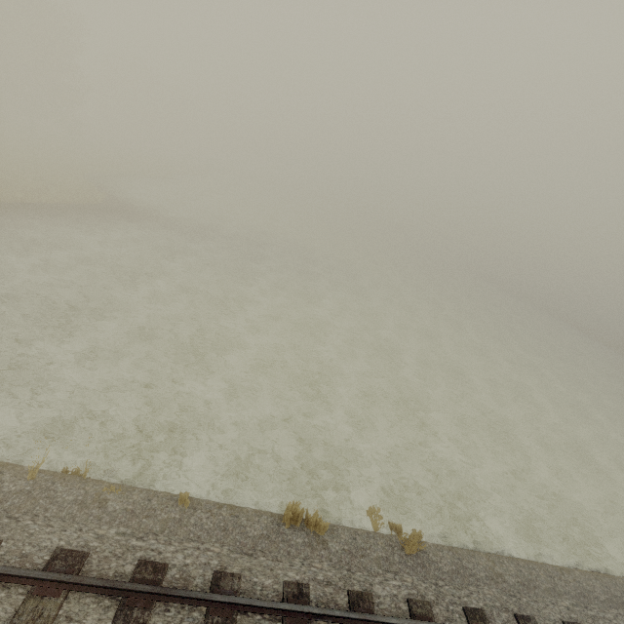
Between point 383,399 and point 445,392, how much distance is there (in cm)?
517

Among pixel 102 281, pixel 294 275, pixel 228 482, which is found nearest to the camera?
pixel 228 482

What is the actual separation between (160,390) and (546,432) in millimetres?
21124

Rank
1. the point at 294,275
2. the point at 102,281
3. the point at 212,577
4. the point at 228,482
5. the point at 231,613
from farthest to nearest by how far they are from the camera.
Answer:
the point at 294,275 > the point at 102,281 > the point at 228,482 > the point at 212,577 > the point at 231,613

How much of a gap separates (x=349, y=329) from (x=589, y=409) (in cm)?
1974

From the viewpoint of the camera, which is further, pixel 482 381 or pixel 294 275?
pixel 294 275

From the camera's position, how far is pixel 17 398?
29.5ft

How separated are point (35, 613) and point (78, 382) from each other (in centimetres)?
678

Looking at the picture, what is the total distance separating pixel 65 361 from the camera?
35.2 ft

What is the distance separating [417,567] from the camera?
7.66 metres

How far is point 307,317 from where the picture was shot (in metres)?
20.8

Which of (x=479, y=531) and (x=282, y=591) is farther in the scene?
(x=479, y=531)

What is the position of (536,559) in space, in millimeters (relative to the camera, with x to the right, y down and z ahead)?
(7214, 7934, 10016)

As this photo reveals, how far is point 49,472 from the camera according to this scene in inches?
272

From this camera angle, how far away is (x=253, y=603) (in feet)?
18.6

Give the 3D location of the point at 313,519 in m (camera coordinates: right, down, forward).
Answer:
(0.04, 4.97, 7.48)

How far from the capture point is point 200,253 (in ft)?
76.9

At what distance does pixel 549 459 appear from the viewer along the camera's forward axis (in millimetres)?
16031
